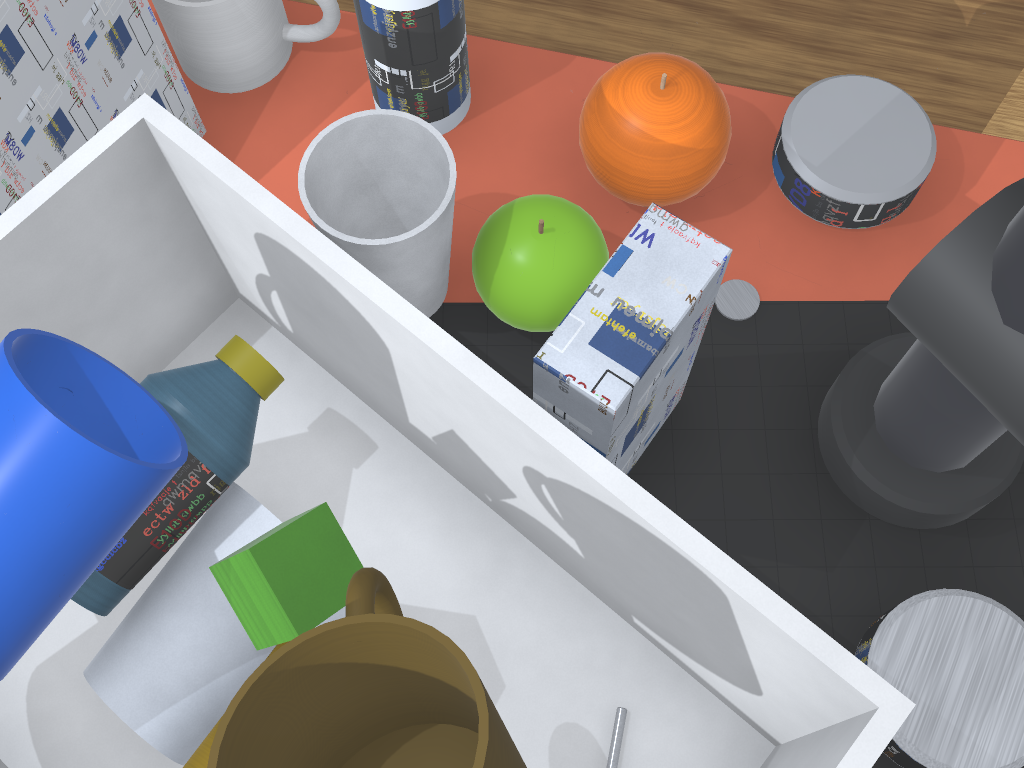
Q: What depth would a depth sensor at the camera report for the cup located at (385, 198)? Measure in metres. Round it.
A: 0.59 m.
Q: Estimate depth: the box located at (632, 337). Measure in metres. Round it.
A: 0.43 m.
Q: Camera-to-can located at (853, 151) range? Measure in metres. Round it.
A: 0.61 m.
